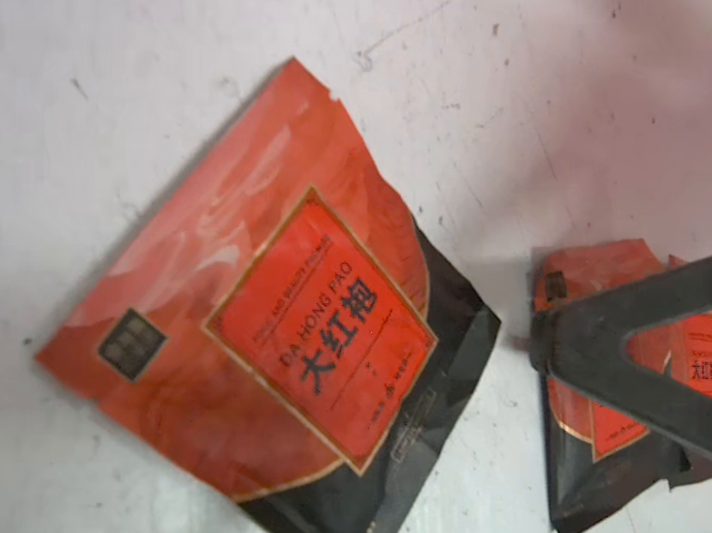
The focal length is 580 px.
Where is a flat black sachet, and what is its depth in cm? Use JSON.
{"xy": [271, 346], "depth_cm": 11.6}
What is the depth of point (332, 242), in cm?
12.6
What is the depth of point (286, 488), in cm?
12.0
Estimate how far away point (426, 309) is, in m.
0.14
